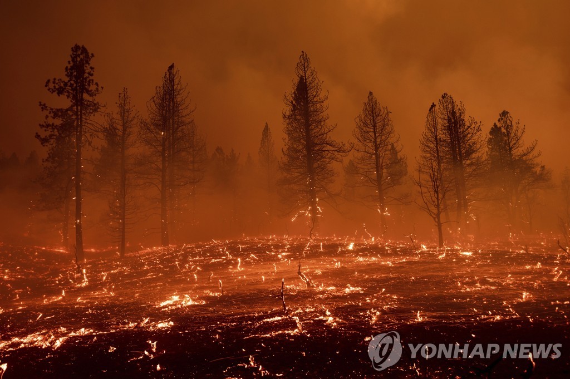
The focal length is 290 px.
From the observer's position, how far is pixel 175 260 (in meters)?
12.9

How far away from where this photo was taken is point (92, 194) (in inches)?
1388

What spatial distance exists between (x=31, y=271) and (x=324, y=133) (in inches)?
730

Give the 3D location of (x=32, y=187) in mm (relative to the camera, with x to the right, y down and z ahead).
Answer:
(-34407, -303, 39531)

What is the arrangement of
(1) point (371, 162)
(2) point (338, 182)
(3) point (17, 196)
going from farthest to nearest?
(2) point (338, 182)
(3) point (17, 196)
(1) point (371, 162)

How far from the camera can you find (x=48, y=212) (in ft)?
134

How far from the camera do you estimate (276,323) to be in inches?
172

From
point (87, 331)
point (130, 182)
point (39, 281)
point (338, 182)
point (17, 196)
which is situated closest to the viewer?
point (87, 331)

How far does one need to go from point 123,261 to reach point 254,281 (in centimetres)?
975

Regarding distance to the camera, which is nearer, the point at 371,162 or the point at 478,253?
the point at 478,253

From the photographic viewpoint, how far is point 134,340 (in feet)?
13.5

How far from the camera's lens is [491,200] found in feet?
90.8

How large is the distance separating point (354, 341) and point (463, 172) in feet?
83.1

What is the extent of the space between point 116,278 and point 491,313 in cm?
1068

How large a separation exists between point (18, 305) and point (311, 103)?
20.0 m

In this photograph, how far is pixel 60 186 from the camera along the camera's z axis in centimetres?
2695

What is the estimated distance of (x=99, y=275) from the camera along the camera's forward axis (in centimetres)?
1103

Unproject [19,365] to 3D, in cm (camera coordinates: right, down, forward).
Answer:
(-331, 220, 362)

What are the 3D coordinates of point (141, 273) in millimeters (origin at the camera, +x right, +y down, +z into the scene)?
(-5274, 3093, 10695)

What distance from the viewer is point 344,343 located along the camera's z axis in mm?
3684

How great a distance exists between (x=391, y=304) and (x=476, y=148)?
24190 mm

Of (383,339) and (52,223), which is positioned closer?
(383,339)

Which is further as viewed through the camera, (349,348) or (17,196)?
(17,196)
